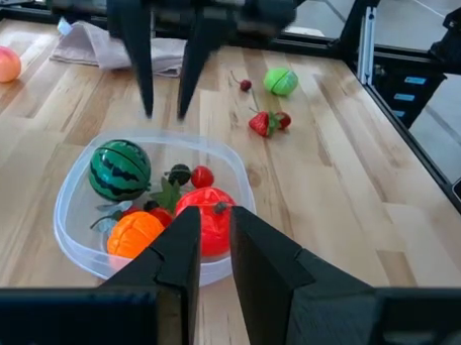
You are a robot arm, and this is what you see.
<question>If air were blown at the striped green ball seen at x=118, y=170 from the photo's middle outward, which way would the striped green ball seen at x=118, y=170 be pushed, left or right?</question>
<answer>left</answer>
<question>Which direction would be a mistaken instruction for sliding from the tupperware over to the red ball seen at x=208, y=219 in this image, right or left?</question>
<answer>left</answer>
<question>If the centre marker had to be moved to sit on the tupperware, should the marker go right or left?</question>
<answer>left</answer>
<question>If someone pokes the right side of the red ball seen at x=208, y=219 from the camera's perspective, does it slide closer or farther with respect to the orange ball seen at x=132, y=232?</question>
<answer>closer</answer>
